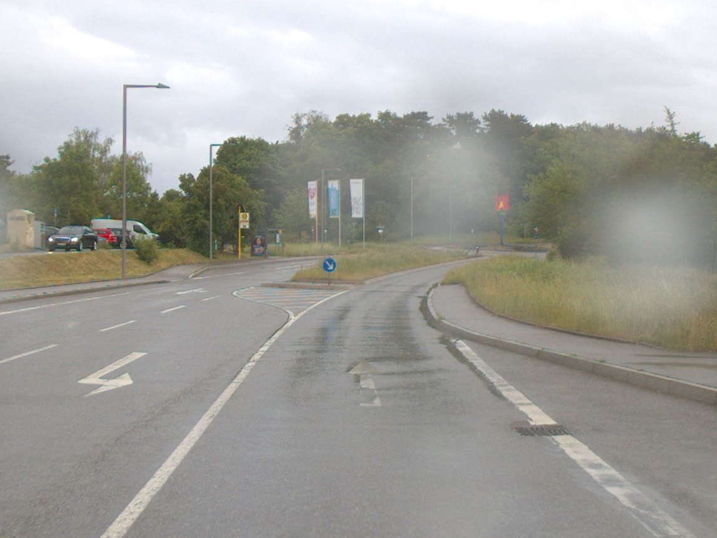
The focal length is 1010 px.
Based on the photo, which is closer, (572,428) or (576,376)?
(572,428)

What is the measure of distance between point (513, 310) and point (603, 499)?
16.9 metres

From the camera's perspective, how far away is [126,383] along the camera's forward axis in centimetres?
1217

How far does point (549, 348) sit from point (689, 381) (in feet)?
14.6

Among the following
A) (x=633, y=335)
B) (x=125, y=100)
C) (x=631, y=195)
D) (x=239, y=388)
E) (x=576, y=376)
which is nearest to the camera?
(x=239, y=388)

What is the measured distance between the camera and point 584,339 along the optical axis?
1697 cm

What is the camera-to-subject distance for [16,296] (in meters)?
28.4

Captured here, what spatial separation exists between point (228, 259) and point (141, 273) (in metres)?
30.1

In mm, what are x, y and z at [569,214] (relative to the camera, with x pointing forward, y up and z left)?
(63965, 3276, -13261)

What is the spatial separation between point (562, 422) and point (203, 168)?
227 feet

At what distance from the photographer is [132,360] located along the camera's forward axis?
1459cm

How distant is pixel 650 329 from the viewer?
1647 cm

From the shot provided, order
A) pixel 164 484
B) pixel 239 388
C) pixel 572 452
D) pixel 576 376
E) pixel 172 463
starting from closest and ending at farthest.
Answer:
pixel 164 484 → pixel 172 463 → pixel 572 452 → pixel 239 388 → pixel 576 376

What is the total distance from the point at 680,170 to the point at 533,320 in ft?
109

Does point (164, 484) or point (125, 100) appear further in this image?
point (125, 100)

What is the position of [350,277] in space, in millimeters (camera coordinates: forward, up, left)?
(50485, -401, 374)

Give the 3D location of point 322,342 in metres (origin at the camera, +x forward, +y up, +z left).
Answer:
(43.09, -2.97, 1.55)

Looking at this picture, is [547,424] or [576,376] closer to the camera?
[547,424]

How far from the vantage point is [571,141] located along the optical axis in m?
52.4

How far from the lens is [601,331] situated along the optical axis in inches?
697

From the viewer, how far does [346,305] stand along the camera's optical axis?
43.1 metres

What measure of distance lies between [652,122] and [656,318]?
36.1 meters

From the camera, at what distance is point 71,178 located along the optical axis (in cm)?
7156
